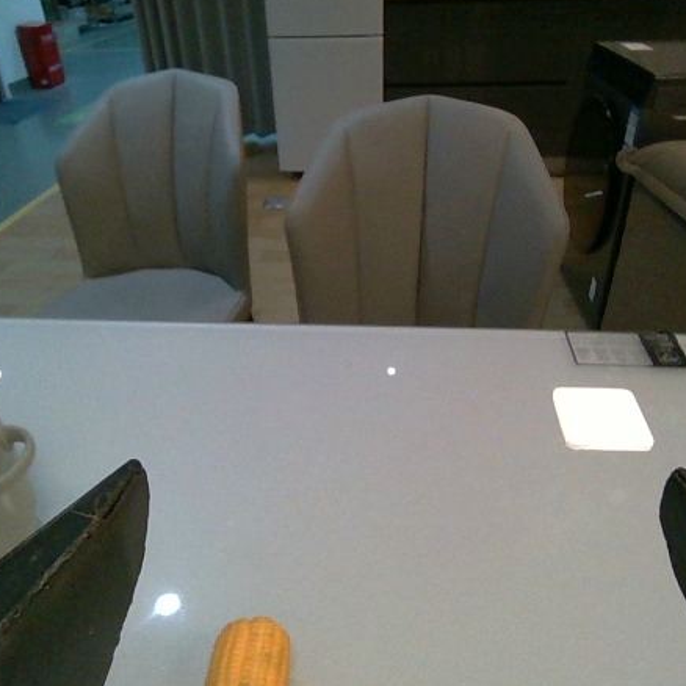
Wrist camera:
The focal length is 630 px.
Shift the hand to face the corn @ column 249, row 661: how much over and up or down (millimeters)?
left 72, down 291
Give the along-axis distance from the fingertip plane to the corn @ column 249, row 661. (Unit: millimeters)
158
